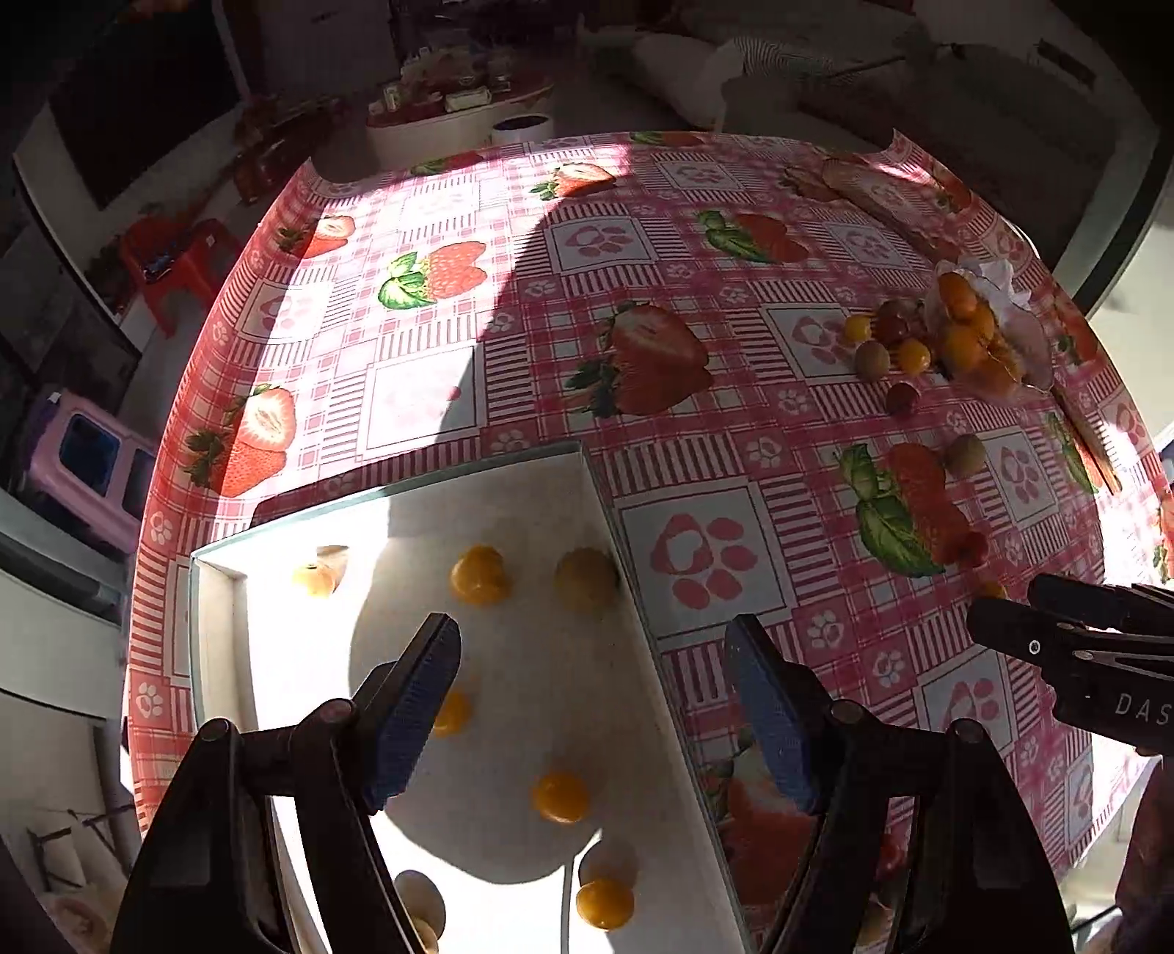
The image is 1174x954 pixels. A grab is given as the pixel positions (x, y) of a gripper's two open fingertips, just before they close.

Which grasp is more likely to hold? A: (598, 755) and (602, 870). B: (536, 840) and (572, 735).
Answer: B

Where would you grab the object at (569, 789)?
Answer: [[512, 774], [614, 808]]

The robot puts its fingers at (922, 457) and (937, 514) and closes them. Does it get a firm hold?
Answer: No

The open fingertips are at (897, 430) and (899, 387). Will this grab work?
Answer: Yes

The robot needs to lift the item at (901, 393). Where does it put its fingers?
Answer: [[862, 390], [927, 412]]

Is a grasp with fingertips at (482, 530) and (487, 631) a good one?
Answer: Yes

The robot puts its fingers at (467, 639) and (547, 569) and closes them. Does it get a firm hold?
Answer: No

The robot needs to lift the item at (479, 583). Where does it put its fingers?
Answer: [[445, 614], [522, 544]]

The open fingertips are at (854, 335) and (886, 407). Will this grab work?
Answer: No

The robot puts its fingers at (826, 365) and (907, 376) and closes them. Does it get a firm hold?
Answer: Yes

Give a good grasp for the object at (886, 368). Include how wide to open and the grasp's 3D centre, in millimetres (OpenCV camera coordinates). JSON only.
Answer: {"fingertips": [[836, 365], [897, 369]], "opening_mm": 52, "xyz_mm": [174, -84, 238]}

